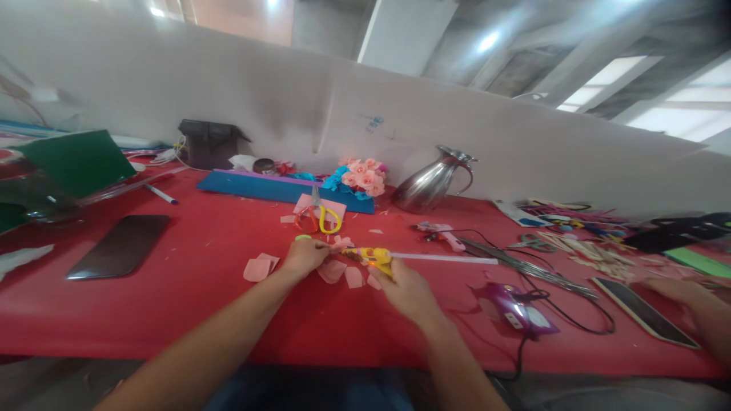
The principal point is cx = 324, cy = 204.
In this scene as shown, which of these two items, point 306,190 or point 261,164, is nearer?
point 306,190

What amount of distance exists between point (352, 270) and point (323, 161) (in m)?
0.477

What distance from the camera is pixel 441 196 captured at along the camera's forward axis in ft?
1.884

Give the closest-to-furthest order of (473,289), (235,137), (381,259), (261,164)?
(381,259), (473,289), (235,137), (261,164)

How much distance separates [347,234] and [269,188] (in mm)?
283

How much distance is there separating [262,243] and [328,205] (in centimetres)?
21.9

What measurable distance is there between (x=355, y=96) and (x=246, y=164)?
39.0cm

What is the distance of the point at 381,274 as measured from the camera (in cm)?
29.8

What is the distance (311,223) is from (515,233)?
0.715 meters

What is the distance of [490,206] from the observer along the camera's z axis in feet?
2.471

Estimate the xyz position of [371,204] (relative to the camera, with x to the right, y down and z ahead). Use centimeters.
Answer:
(14.8, -0.2, 56.0)

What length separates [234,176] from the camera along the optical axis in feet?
1.733

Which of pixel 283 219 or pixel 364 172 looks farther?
pixel 364 172

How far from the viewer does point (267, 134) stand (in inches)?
22.27

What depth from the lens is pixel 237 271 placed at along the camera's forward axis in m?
0.321

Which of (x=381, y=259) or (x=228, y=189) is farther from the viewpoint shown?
(x=228, y=189)

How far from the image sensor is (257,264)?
32.2 cm

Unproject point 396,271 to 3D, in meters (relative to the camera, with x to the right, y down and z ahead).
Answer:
(0.112, 0.135, 0.278)

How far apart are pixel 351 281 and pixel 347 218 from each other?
215 mm

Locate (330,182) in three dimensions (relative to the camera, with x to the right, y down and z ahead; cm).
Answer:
(2.0, -9.3, 56.3)

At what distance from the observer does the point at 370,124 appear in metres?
0.502

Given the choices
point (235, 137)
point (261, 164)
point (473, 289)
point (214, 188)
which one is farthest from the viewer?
point (261, 164)

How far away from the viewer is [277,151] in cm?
62.2
